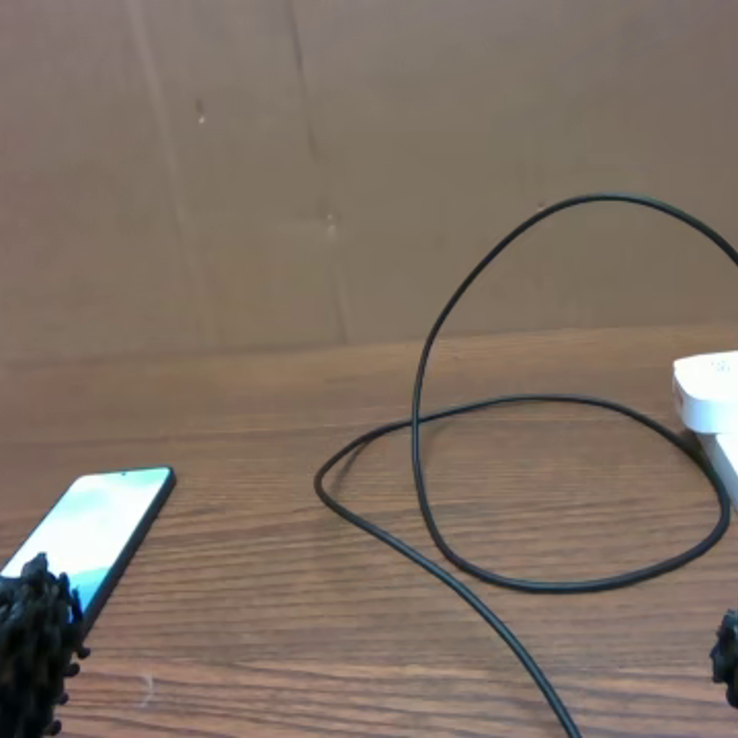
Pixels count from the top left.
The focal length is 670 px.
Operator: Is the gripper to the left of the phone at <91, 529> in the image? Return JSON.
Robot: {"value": false}
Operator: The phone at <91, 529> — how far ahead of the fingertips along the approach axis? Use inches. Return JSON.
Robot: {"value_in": 10.3}
